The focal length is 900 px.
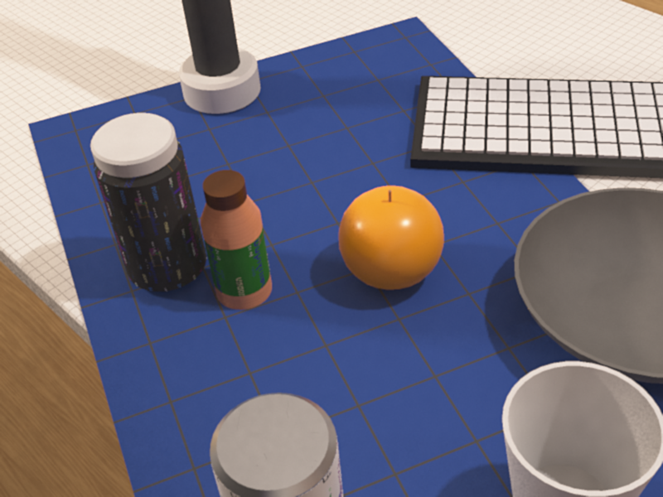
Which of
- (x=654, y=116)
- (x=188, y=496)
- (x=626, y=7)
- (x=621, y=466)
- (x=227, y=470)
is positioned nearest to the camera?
(x=227, y=470)

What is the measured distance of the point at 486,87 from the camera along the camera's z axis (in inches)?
33.87

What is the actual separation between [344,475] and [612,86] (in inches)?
18.58

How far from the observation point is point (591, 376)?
1.729 feet

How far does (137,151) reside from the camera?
0.626 metres

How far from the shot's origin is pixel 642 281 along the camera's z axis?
2.239 ft

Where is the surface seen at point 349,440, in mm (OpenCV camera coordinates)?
(12, 129, 602)

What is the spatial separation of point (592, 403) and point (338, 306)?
0.721 feet

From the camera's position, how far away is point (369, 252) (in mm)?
653

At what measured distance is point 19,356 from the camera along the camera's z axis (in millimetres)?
1601

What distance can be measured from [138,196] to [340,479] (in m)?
0.263

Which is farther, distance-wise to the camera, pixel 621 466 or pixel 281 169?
pixel 281 169

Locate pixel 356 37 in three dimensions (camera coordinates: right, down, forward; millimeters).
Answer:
(27, -227, 966)

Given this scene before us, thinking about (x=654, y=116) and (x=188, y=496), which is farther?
(x=654, y=116)

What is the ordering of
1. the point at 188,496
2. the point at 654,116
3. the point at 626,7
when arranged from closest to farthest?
the point at 188,496 → the point at 654,116 → the point at 626,7

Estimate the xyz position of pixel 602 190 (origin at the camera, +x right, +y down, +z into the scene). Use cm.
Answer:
(21.1, -4.5, 69.7)

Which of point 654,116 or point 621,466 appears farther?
point 654,116

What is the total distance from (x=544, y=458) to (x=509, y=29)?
54.2 centimetres

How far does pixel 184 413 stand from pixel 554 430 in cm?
25.1

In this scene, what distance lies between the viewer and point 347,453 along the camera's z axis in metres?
0.595

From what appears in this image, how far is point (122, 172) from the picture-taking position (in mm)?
624

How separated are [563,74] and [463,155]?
7.17 inches

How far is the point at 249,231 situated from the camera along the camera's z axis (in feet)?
2.113
